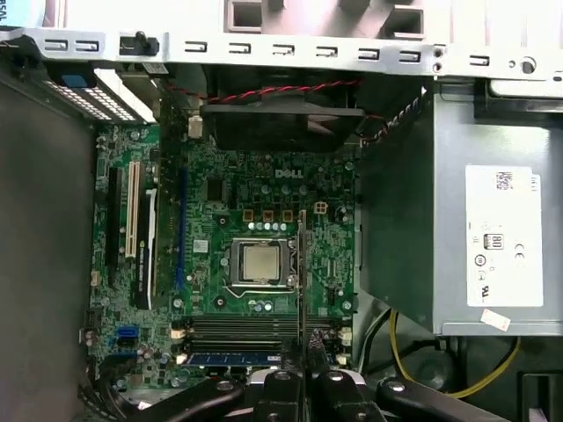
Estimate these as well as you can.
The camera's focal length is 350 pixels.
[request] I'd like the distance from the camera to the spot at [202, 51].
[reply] 174 mm
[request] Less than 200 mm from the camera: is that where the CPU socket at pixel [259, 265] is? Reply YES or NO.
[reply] NO
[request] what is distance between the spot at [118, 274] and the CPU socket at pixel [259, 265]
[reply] 131 mm
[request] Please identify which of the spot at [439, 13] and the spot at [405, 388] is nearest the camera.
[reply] the spot at [405, 388]
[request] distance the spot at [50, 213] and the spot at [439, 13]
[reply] 412 mm
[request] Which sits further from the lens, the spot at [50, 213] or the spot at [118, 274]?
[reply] the spot at [118, 274]
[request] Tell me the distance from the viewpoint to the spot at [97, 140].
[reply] 323 mm
